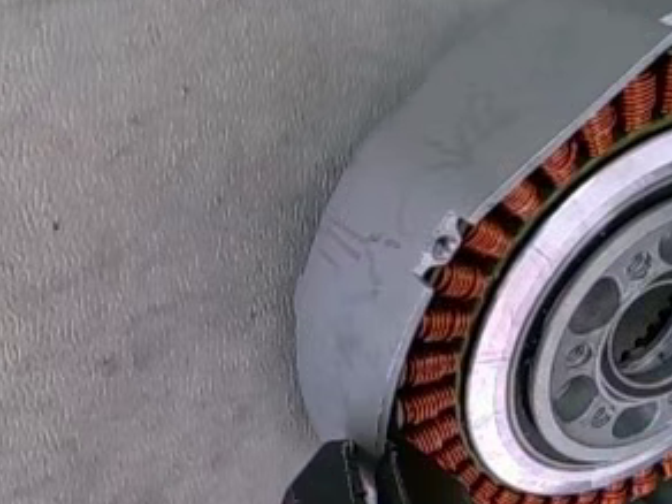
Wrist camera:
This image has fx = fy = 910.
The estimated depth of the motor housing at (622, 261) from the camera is 11.2 centimetres.
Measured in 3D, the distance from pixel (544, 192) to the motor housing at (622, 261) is 2.0 centimetres.
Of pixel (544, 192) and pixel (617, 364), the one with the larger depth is pixel (617, 364).
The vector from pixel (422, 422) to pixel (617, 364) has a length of 3.3 centimetres.
